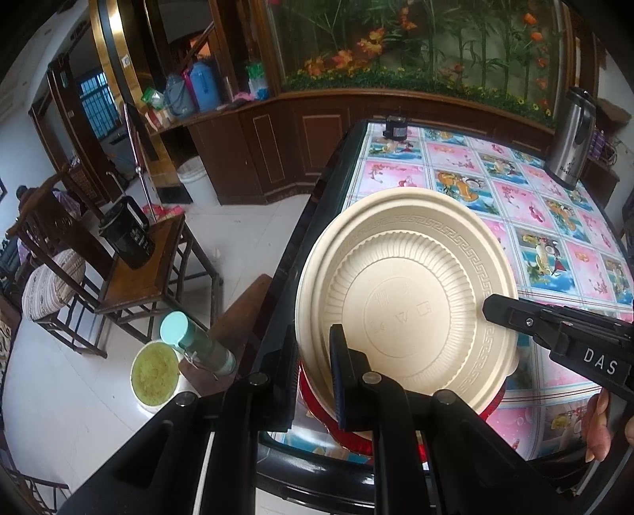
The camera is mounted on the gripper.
Looking through the camera, the surface at (155,179) is about 173 cm away.
The camera is separated from the surface at (405,376) by 14 cm.
The surface at (156,383) sits 59 cm from the camera.
